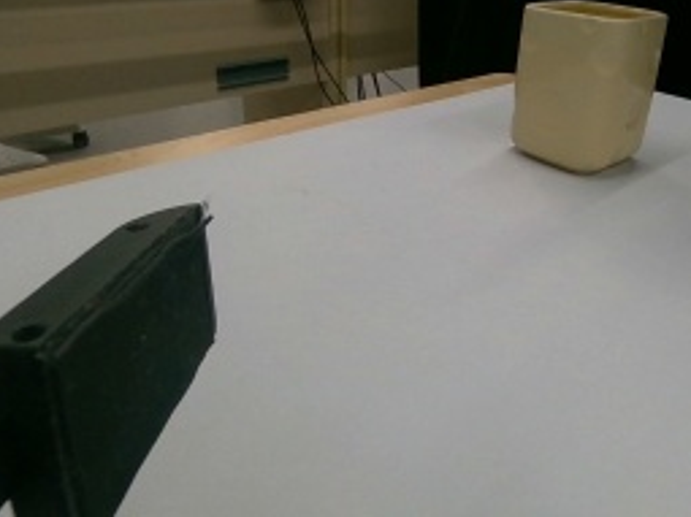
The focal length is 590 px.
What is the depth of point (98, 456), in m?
0.063
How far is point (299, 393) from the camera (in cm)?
21.9
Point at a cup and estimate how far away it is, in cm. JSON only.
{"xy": [592, 47], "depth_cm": 38.0}
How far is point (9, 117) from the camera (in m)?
1.236
